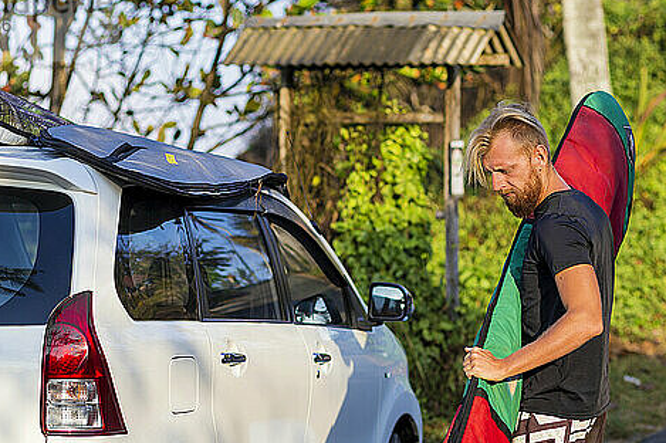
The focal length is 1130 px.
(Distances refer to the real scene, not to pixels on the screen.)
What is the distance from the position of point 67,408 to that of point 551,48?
17195mm

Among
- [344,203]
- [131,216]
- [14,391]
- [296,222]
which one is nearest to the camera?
[14,391]

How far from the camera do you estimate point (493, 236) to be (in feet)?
55.1

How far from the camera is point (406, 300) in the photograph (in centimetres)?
563

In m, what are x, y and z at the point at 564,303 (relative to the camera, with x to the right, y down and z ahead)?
(0.69, 0.24, 3.37)

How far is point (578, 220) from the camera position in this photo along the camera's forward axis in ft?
11.3

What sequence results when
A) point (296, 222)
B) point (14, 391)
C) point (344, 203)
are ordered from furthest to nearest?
1. point (344, 203)
2. point (296, 222)
3. point (14, 391)

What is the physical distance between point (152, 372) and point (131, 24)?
618cm

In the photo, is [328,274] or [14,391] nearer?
[14,391]

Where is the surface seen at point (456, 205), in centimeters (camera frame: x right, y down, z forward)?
(115, -15, 1054)

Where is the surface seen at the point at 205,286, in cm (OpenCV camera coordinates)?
(-48, 24, 424)

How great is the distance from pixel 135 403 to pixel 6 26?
622 centimetres

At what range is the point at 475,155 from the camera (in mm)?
3684

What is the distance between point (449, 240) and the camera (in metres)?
10.6

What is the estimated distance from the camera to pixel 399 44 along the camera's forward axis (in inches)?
394

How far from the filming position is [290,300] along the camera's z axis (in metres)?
4.96

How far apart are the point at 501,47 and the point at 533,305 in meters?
7.31

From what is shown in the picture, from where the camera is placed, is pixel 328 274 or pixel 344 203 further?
pixel 344 203

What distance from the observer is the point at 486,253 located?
16480 millimetres

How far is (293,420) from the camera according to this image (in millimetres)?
4569

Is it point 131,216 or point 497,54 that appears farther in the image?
point 497,54

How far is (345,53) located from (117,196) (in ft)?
21.4

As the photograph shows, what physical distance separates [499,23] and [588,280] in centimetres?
693
